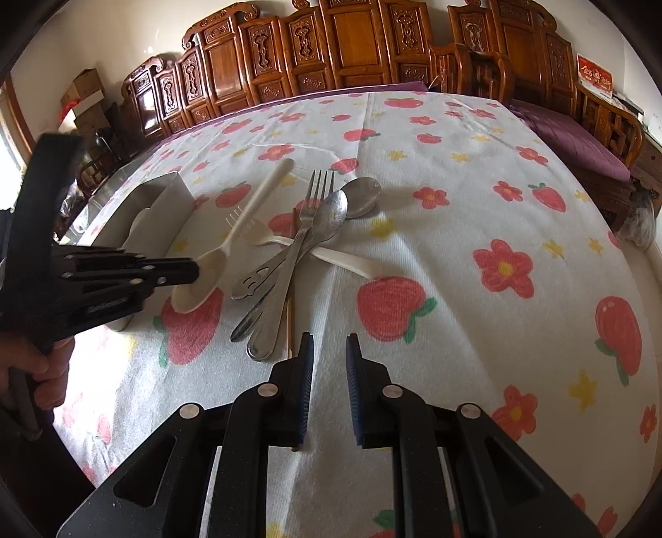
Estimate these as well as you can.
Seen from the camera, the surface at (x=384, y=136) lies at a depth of 12.4 inches.
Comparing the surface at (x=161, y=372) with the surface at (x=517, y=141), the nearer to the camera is the surface at (x=161, y=372).
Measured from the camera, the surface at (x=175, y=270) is 6.4 inches away.
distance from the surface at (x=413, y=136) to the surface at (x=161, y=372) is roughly 15.8 inches
